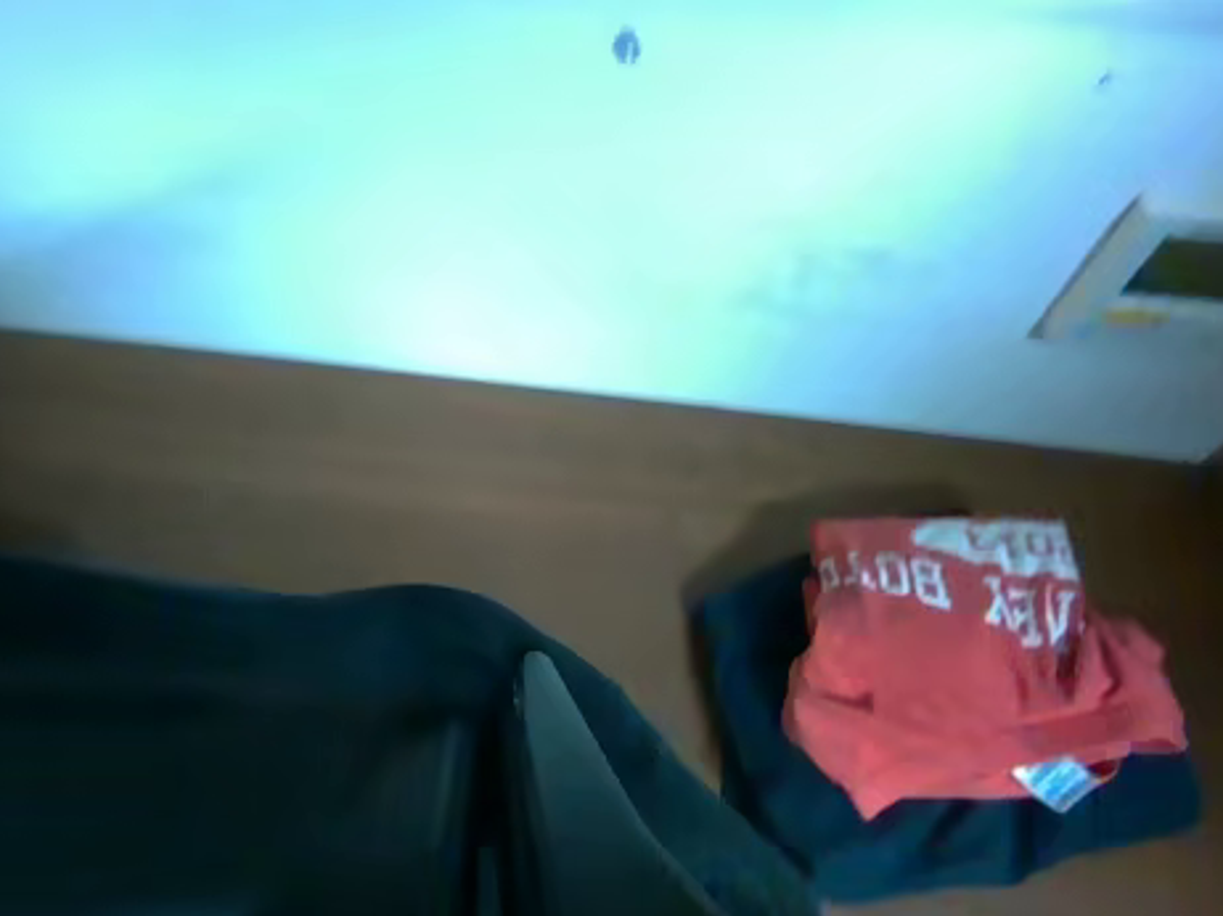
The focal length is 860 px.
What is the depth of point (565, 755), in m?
0.068
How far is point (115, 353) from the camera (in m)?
0.828
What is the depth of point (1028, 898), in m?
0.563
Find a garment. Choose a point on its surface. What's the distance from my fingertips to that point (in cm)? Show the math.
Where the fingertips would meet: pixel (483, 789), depth ~ 9.5 cm
Garment: pixel (972, 679), depth ~ 51.4 cm
Forward = object depth - fingertip depth = 51.4 - 9.5 = 41.9 cm
Right of the fingertips ~ 29.4 cm
Down from the fingertips ~ 8.9 cm
Total distance = sqrt(forward**2 + right**2 + down**2) = sqrt(41.9**2 + 29.4**2 + 8.9**2) = 52.0 cm
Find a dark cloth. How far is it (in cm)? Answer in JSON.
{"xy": [930, 845], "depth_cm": 53.0}
